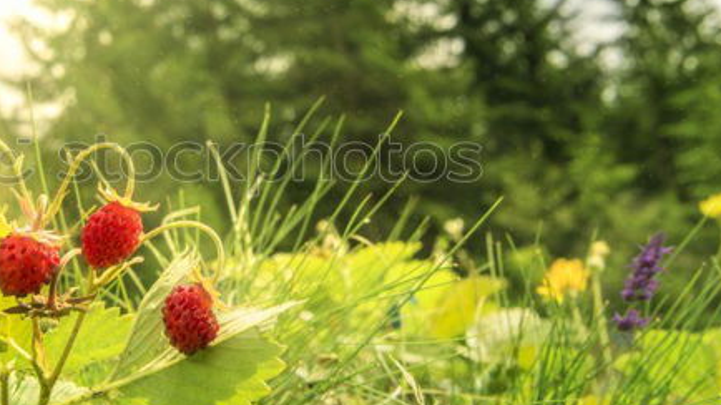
- Find the true width of the red wild strawberry at pixel (190, 317). In cm, please.
- 1.1 cm
- How far from the camera would you say the red wild strawberry at pixel (190, 317) is in cm?
- 23.3 cm
- how far away is the wild strawberry plant at pixel (49, 341) from the camera in this shot
In cm, please.
- 25.5 cm
- Depth estimate for the green leaf at pixel (152, 322), please. In cm, please.
- 24.4 cm
